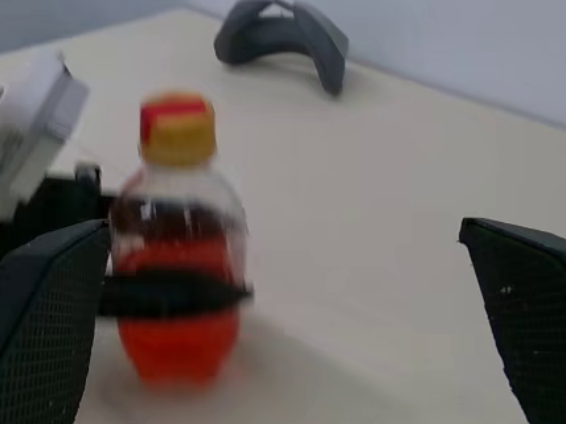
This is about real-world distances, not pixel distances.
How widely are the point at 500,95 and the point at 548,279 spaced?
1.850 ft

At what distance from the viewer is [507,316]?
0.302ft

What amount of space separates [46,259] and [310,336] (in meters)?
0.261

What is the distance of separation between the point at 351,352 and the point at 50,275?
10.37 inches

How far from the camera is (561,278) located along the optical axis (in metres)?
0.078

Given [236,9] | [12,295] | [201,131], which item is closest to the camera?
[12,295]

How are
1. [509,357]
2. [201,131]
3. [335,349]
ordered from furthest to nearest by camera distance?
[335,349] → [201,131] → [509,357]

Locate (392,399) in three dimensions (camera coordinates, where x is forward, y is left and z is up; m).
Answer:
(0.291, -0.059, -0.101)

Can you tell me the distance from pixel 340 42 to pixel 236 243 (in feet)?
1.233

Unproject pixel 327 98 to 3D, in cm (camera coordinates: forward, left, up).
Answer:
(58.9, -5.0, 12.8)

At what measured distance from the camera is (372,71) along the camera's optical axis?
65.0 cm

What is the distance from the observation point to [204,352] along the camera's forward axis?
244mm

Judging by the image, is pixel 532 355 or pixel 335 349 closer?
pixel 532 355

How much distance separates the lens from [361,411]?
28.3 cm

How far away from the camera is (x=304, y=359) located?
30.6 centimetres

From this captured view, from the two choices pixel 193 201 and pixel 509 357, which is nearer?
pixel 509 357

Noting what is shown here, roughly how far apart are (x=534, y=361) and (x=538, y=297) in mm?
10

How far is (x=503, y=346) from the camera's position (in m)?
0.093

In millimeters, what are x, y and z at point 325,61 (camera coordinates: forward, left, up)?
(552, -46, 160)

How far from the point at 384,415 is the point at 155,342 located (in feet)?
0.424

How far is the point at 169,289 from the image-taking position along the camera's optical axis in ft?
0.703

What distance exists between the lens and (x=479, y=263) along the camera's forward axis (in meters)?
0.101

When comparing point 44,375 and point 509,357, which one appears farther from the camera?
point 509,357
